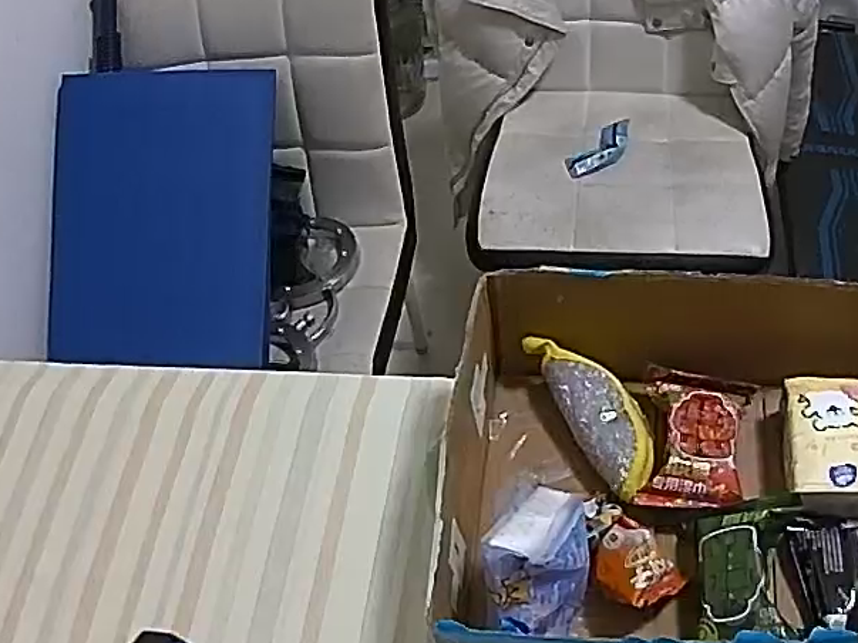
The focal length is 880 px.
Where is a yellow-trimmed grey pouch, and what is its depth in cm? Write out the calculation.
Pixel: (601, 416)
Endpoints: (560, 348), (644, 484)
Span in the image = √((644 − 560)² + (484 − 348)²) = 160 px
Actual span ≈ 10.9 cm
Distance = focal length × actual span / span in the image = 880 × 10.9 / 160 = 60.0 cm
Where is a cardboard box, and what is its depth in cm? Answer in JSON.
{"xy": [729, 330], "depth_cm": 59.2}
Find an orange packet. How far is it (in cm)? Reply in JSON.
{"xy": [636, 565], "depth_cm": 49.4}
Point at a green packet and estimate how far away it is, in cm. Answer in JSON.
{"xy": [736, 579], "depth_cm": 49.2}
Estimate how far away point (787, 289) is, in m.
0.563
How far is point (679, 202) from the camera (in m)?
1.196
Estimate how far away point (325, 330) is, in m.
1.060
